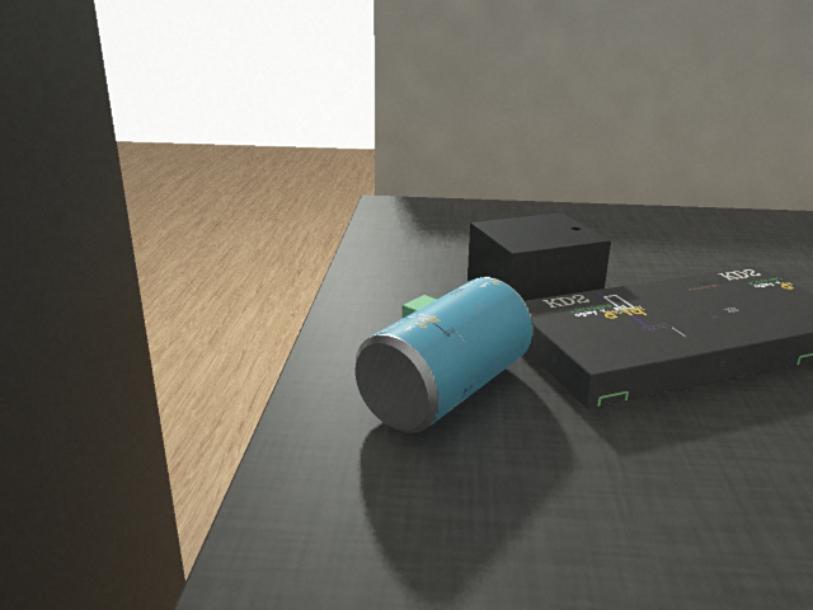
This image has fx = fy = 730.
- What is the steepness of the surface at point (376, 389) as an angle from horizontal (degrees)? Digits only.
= 90
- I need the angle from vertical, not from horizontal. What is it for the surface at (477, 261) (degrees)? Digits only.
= 0
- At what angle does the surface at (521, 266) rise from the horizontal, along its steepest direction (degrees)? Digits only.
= 90
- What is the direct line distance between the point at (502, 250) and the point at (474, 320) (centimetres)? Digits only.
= 15.2
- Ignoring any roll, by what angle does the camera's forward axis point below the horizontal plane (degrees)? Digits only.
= 25
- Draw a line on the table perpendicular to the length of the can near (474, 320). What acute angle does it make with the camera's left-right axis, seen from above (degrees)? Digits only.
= 38
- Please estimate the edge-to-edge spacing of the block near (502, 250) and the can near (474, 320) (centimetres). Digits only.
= 7.0
